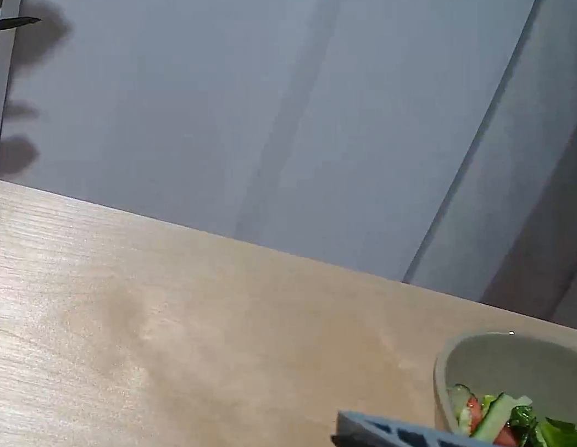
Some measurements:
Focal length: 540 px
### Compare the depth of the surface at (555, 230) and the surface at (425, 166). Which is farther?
the surface at (555, 230)

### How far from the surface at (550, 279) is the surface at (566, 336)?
1.62 meters

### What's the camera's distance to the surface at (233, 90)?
1.58 meters

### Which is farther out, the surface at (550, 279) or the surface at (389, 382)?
the surface at (550, 279)

